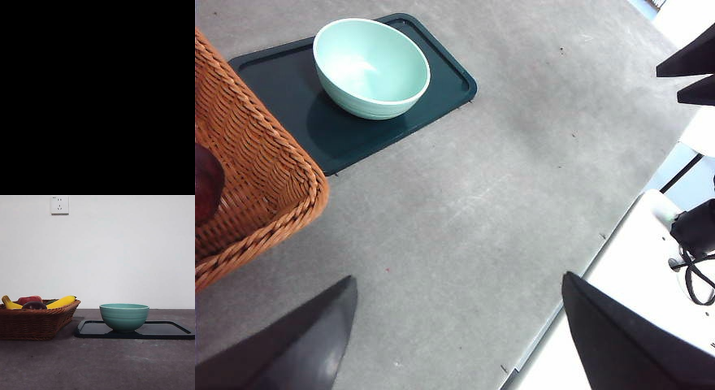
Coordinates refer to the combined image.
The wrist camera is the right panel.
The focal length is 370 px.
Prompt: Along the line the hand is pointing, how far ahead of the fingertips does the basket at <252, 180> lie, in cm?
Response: 20.8

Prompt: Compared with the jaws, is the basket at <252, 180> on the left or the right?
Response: left

